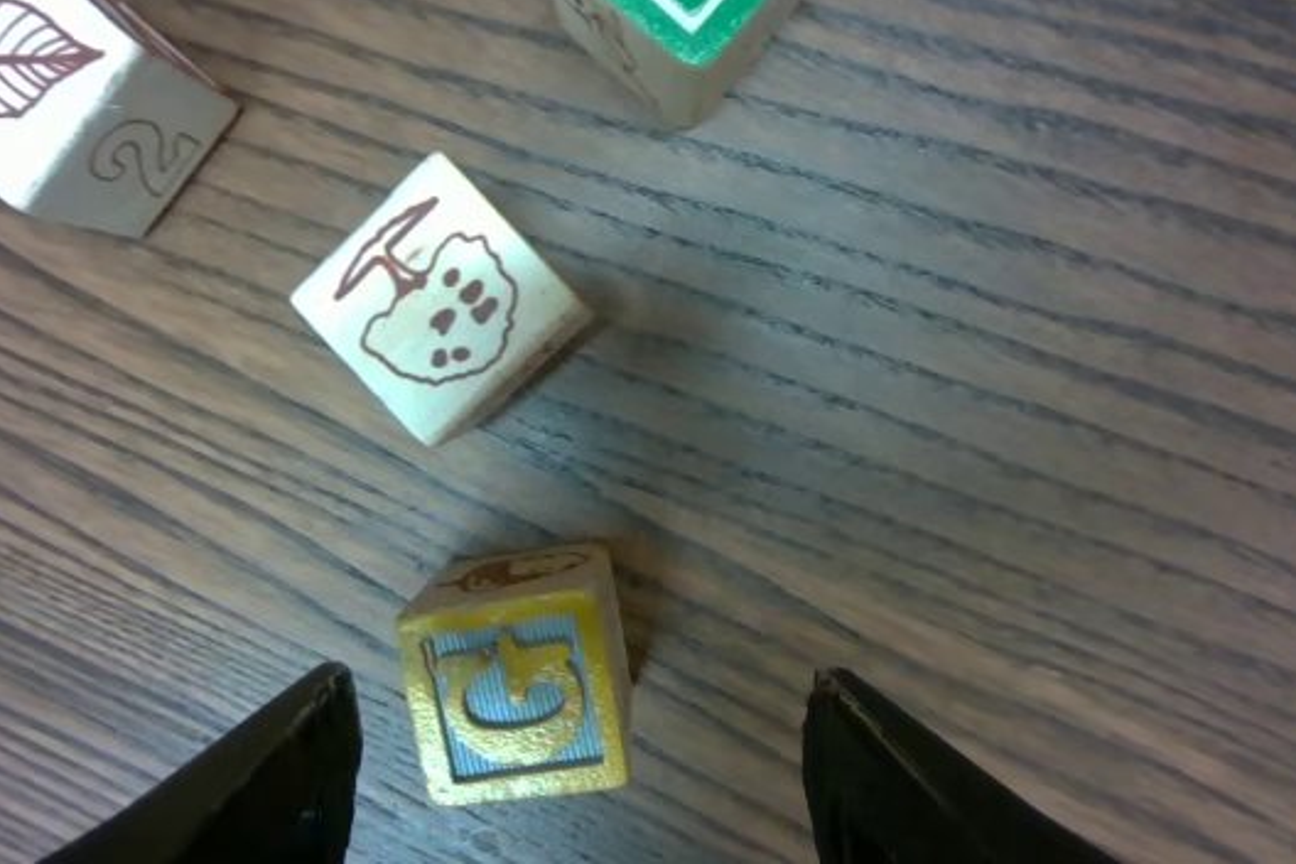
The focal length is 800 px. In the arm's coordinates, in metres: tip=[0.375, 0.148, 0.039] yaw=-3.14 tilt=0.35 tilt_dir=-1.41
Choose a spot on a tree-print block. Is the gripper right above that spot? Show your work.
Tree-print block: at (440, 308)
Going straight down, the gripper lands at: (583, 657)
Gap right in the picture ≈ -0.021 m
Gap up in the picture ≈ 0.048 m
Picture right, in the arm's axes = (cos(yaw), sin(yaw)) = (cos(-3.14), sin(-3.14)) = (-1.000, -0.002)
Picture up, in the arm's axes = (-sin(yaw), cos(yaw)) = (0.002, -1.000)
Move = gap right × picture right + gap up × picture up = -0.021 × (-1.000, -0.002) + 0.048 × (0.002, -1.000) = (0.021, -0.048) m
New position = tip + move = (0.375, 0.148) + (0.021, -0.048) = (0.396, 0.100) m
Distance to move = √(0.021² + (-0.048)²) = 0.052 m
Lined up (within 0.02 m)? 0.052 ≥ 0.02, so no
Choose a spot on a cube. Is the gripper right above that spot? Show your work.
Cube: at (30, 69)
Going straight down, the gripper lands at: (583, 657)
Gap right in the picture ≈ -0.080 m
Gap up in the picture ≈ 0.082 m
Picture right, in the arm's axes = (cos(yaw), sin(yaw)) = (cos(-3.14), sin(-3.14)) = (-1.000, -0.002)
Picture up, in the arm's axes = (-sin(yaw), cos(yaw)) = (0.002, -1.000)
Move = gap right × picture right + gap up × picture up = -0.080 × (-1.000, -0.002) + 0.082 × (0.002, -1.000) = (0.080, -0.082) m
New position = tip + move = (0.375, 0.148) + (0.080, -0.082) = (0.455, 0.066) m
Distance to move = √(0.080² + (-0.082)²) = 0.115 m
Lined up (within 0.02 m)? 0.115 ≥ 0.02, so no
